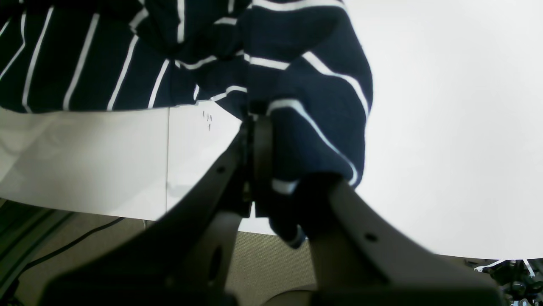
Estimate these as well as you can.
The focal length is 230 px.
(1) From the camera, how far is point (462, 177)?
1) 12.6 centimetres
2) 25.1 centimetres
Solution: 2)
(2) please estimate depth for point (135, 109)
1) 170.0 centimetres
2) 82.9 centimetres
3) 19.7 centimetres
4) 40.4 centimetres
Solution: 3)
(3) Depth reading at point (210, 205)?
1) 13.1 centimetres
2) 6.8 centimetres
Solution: 2)
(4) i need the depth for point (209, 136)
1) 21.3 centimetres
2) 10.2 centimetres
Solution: 1)
